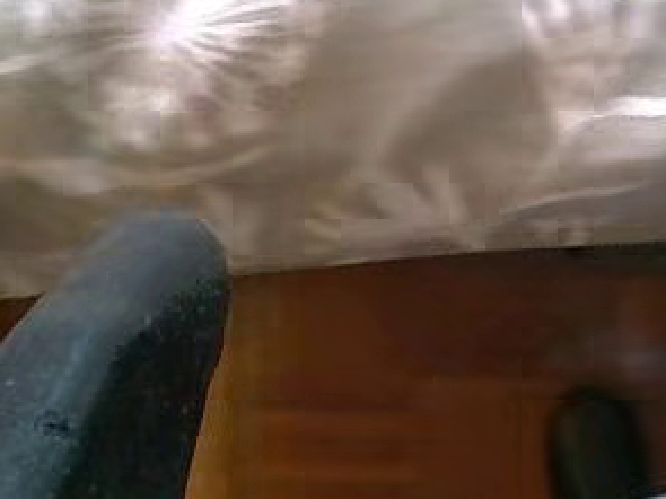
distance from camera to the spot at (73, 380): 7.1 cm
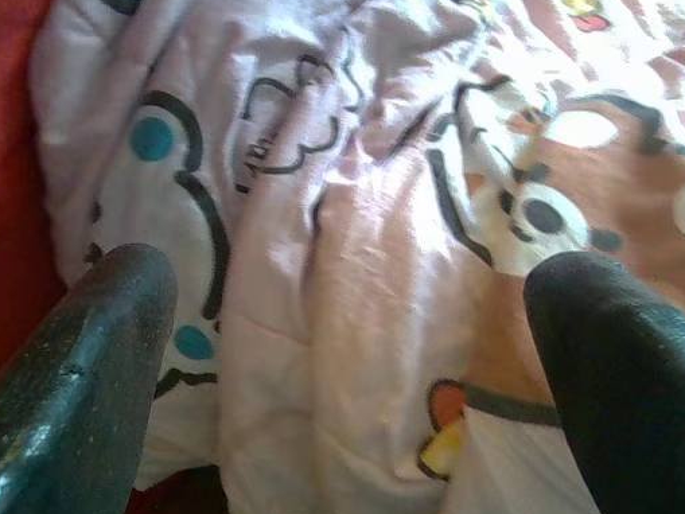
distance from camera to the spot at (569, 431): 8.9 cm
